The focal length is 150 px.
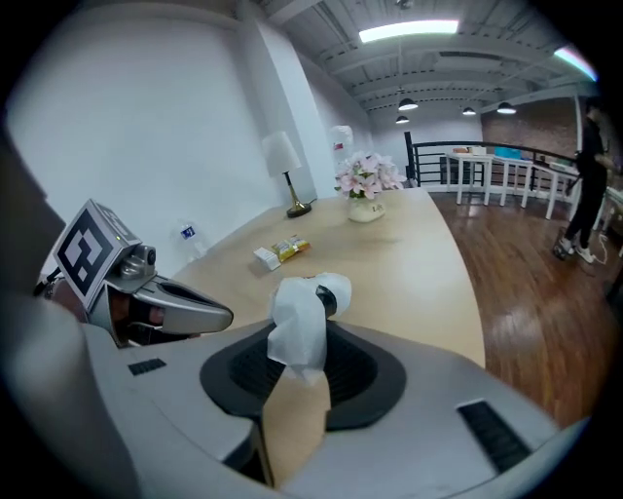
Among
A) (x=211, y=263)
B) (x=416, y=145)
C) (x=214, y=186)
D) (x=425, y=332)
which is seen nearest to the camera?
(x=425, y=332)

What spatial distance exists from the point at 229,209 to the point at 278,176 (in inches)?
21.22

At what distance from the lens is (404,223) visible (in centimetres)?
36.2

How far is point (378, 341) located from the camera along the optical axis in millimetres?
70

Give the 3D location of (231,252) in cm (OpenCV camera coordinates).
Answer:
(-31.8, 2.4, 56.0)

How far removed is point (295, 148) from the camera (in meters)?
1.031

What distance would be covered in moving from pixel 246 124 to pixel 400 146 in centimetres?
577.9

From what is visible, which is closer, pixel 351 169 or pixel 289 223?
pixel 351 169

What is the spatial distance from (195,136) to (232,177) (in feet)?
1.104

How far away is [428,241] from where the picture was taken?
27.2 centimetres

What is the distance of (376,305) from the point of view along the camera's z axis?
0.201 m

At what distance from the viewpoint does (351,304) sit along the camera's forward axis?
0.712 ft

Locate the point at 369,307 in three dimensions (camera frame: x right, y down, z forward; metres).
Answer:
(0.092, 0.091, 0.202)

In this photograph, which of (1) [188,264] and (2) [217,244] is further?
(2) [217,244]

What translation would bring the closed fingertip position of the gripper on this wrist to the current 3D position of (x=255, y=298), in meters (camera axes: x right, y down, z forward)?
(-0.106, 0.057, 0.187)

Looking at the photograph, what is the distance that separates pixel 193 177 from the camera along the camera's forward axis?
2.051ft

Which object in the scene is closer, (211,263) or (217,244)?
(211,263)

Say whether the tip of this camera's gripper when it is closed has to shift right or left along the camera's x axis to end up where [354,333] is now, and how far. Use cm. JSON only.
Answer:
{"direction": "right", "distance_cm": 3.6}

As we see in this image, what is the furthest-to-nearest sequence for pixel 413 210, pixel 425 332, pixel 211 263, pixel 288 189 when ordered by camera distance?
pixel 288 189
pixel 211 263
pixel 413 210
pixel 425 332

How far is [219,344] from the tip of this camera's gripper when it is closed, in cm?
6.0

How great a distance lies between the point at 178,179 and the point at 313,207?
2.391ft

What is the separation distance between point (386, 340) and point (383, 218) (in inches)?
16.49

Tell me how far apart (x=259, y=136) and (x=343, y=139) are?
97.7cm

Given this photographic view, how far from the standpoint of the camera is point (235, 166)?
32.46 inches

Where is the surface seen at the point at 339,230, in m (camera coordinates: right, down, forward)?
(0.094, -0.051, 0.443)

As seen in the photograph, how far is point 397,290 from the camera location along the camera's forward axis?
20.7 cm

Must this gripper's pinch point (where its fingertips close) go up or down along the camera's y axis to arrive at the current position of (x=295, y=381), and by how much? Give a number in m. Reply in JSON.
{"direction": "down", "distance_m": 0.113}
